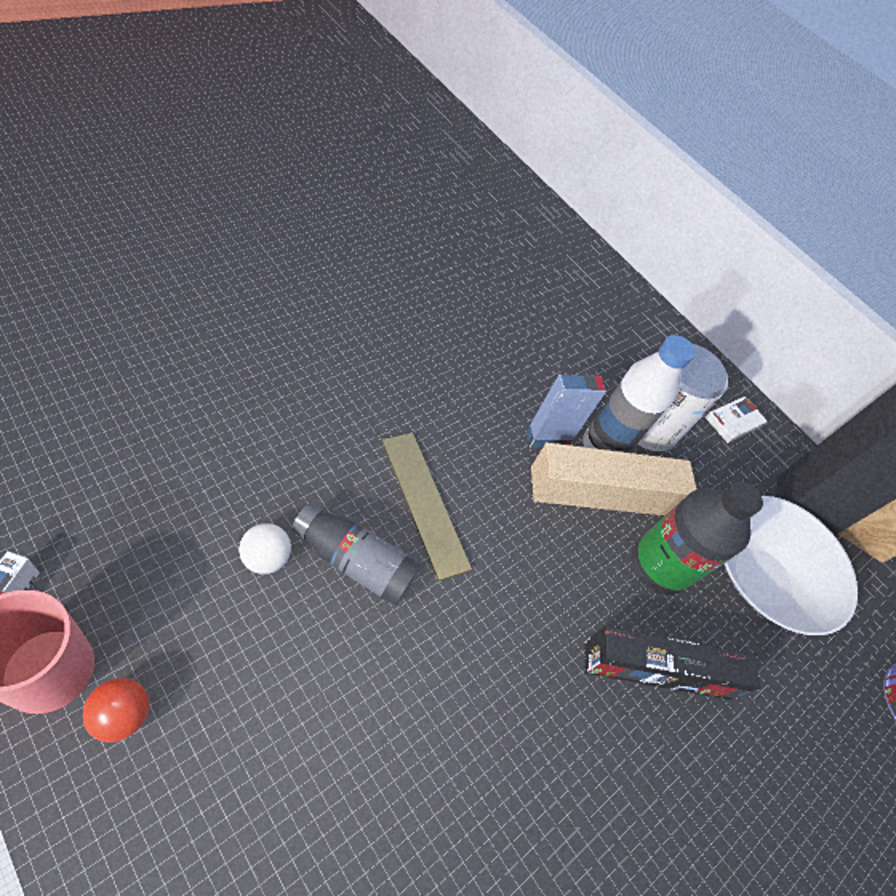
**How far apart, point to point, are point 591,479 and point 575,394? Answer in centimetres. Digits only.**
8.5

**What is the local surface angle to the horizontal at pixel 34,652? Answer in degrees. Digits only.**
0

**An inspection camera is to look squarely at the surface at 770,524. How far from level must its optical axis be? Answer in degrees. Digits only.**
46

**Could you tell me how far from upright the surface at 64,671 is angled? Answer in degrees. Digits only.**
1

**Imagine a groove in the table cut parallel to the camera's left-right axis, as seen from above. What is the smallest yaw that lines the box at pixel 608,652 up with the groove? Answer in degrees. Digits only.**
7

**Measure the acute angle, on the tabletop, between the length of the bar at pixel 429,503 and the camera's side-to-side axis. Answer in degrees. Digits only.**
68

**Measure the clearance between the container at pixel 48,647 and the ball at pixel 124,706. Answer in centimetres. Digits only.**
1.4

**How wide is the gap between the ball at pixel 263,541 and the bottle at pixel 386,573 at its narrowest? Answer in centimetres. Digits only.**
0.7

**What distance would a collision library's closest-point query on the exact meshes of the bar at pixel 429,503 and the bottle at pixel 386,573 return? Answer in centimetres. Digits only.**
2.0

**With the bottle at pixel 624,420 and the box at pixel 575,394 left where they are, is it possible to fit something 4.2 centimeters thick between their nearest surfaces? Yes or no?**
no

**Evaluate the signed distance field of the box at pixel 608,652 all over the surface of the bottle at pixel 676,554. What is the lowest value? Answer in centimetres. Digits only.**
6.3

